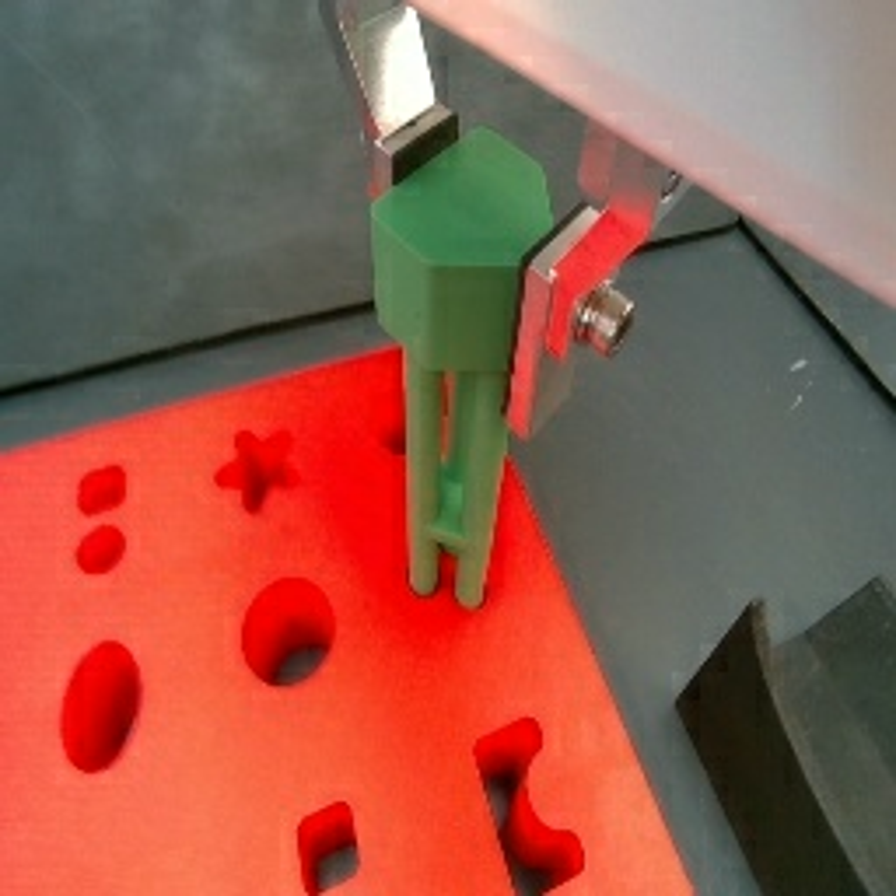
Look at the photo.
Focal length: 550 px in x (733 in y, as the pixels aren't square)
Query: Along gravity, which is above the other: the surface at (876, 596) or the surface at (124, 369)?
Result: the surface at (876, 596)
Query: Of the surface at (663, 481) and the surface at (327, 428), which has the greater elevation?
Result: the surface at (327, 428)
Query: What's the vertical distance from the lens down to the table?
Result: 25 cm
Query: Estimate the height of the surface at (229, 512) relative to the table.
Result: 5 cm
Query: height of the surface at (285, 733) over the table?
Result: 5 cm
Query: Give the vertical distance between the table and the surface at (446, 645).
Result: 5 cm
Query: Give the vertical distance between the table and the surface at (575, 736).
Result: 5 cm
